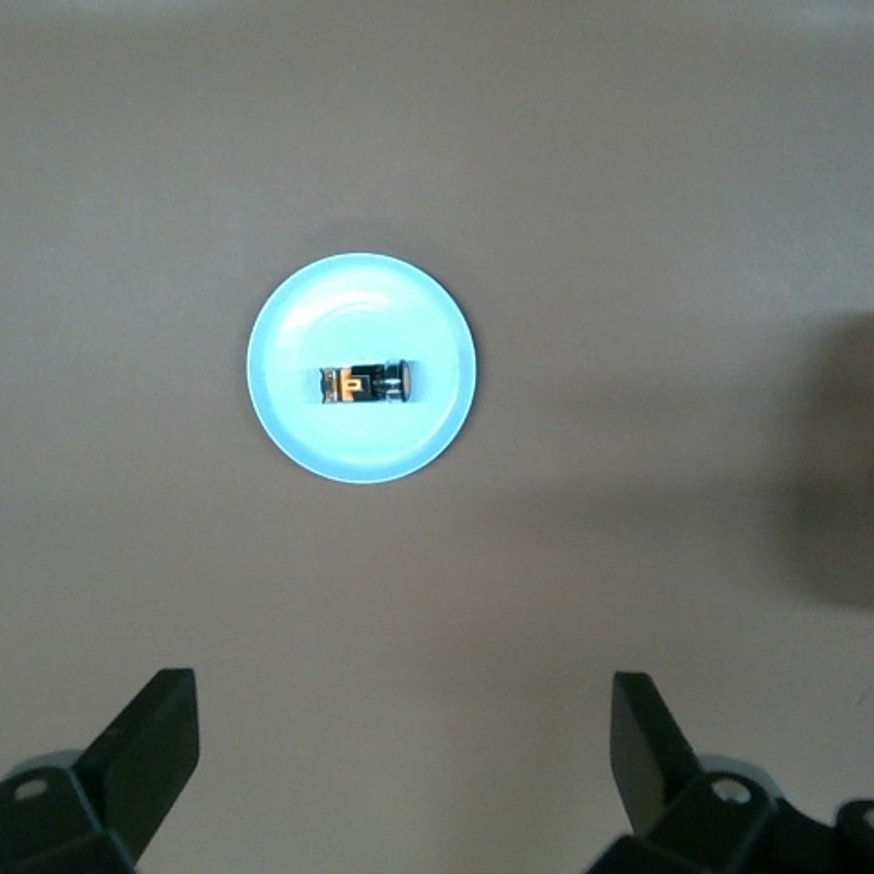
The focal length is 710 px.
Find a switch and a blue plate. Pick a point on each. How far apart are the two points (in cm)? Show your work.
Switch: at (365, 385), depth ≈ 55.0 cm
Blue plate: at (423, 428), depth ≈ 59.0 cm
Offset across the image ≈ 5.5 cm
Depth offset = 59.0 − 55.0 = 4.0 cm
Total distance = √(offset across the image² + depth offset²) = √(5.5² + 4.0²) = 6.8 cm
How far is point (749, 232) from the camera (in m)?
0.569
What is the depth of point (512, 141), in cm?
56.1
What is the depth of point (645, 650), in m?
0.623
